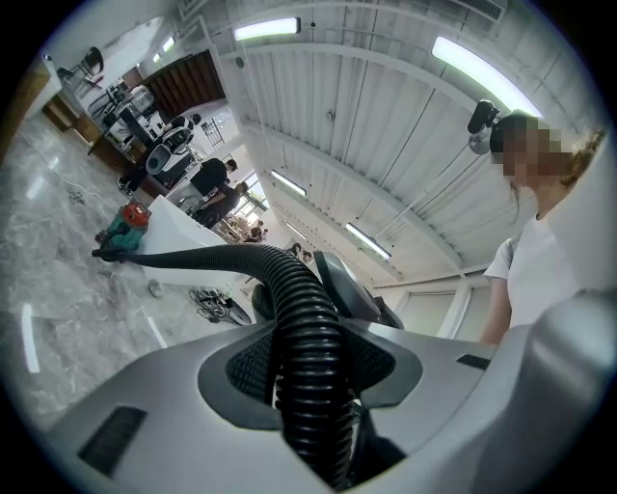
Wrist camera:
1. Using depth, how far is point (347, 184) from point (425, 202)?
A) 1.41 metres B) 0.78 metres C) 2.57 metres
A
2. Report the depth value at point (400, 176).
A) 2.54 metres B) 1.16 metres C) 3.75 metres D) 1.72 metres
D
3. does the camera sit more than 0.58 metres from point (183, 303)
A) Yes B) No
A
